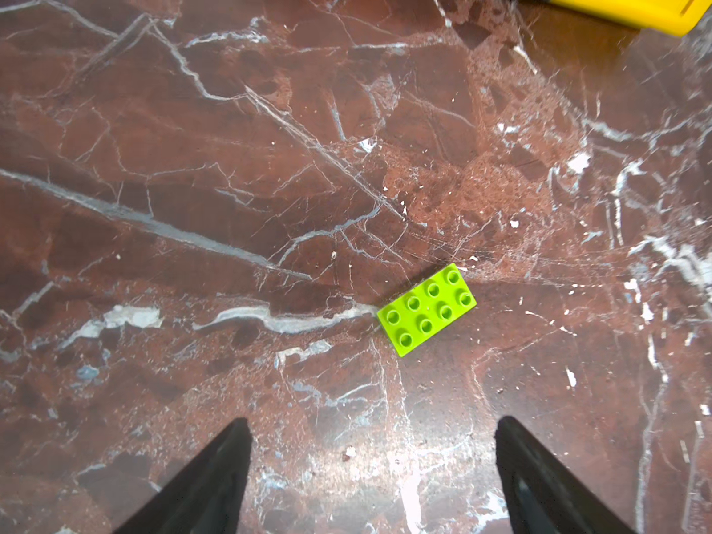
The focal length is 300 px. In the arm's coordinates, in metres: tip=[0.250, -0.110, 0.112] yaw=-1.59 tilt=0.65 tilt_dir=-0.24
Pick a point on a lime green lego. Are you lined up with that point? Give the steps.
Lime green lego: at (438, 301)
Where the gripper would land, going straight down: (347, 374)
Offset right in the image ~ 0.059 m
Offset up in the image ~ 0.044 m
Image right, in the arm's axes = (cos(yaw), sin(yaw)) = (cos(-1.59), sin(-1.59)) = (-0.019, -1.000)
Image up, in the arm's axes = (-sin(yaw), cos(yaw)) = (1.000, -0.019)
Move = offset right * image right + offset up * image up = 0.059 * (-0.019, -1.000) + 0.044 * (1.000, -0.019) = (0.043, -0.060) m
Target = tip + move = (0.250, -0.110) + (0.043, -0.060) = (0.293, -0.170) m
Length of the move = sqrt(0.043**2 + (-0.060)**2) = 0.074 m
Lined up (within 0.02 m)? 0.074 >= 0.02, so no
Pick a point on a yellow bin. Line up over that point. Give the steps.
Yellow bin: at (673, 17)
Where the gripper would land, going straight down: (347, 374)
Offset right in the image ~ 0.231 m
Offset up in the image ~ 0.233 m
Image right, in the arm's axes = (cos(yaw), sin(yaw)) = (cos(-1.59), sin(-1.59)) = (-0.019, -1.000)
Image up, in the arm's axes = (-sin(yaw), cos(yaw)) = (1.000, -0.019)
Move = offset right * image right + offset up * image up = 0.231 * (-0.019, -1.000) + 0.233 * (1.000, -0.019) = (0.229, -0.235) m
Target = tip + move = (0.250, -0.110) + (0.229, -0.235) = (0.479, -0.345) m
Length of the move = sqrt(0.229**2 + (-0.235)**2) = 0.328 m
Lined up already (within 0.02 m)? 0.328 >= 0.02, so no
